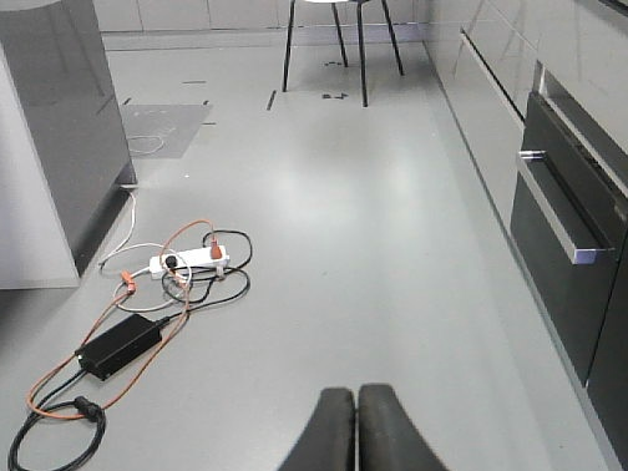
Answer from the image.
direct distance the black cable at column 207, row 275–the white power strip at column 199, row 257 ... 6.7 centimeters.
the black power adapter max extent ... 23.1 centimeters.
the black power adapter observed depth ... 139.7 centimeters.
